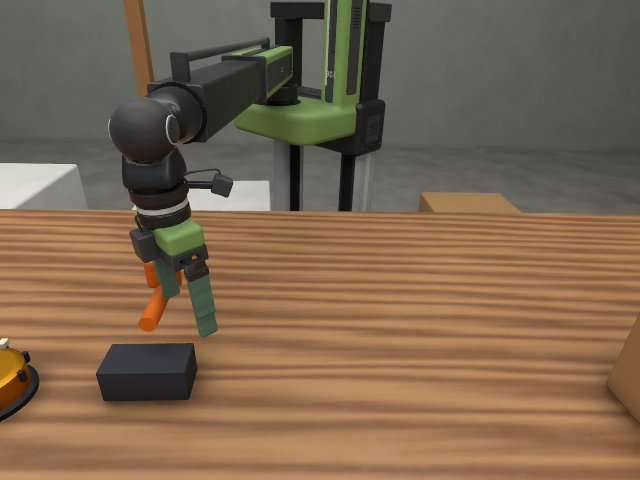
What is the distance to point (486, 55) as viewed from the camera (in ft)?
14.48

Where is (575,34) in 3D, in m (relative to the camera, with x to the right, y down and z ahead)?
(2.660, -2.139, 4.365)

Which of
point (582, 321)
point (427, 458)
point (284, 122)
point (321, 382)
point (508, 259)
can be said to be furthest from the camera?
point (284, 122)

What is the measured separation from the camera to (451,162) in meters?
4.36

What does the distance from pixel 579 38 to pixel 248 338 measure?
5163 millimetres

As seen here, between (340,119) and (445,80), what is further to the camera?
(445,80)

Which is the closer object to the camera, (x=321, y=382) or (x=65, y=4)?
(x=321, y=382)

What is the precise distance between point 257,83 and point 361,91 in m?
0.52

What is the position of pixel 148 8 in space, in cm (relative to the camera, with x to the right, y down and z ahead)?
(-165.7, -223.7, 405.2)

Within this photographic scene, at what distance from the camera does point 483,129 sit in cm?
478.2

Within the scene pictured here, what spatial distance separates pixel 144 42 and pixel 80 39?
382.3cm

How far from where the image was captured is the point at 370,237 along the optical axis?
107.5 centimetres

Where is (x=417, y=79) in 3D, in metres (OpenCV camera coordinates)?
(1.044, -1.718, 4.490)

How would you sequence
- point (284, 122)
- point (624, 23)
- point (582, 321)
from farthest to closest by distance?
point (624, 23), point (284, 122), point (582, 321)

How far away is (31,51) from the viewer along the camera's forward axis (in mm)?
4170

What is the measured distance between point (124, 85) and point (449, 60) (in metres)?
3.41

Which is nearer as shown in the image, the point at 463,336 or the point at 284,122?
the point at 463,336

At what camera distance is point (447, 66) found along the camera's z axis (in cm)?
444.5

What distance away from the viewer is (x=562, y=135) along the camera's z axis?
4.86 m

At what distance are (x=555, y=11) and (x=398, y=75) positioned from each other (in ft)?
5.47

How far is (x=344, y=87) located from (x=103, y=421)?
3.353ft

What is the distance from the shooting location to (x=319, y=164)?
415.2cm

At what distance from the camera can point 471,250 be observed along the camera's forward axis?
103.1 cm
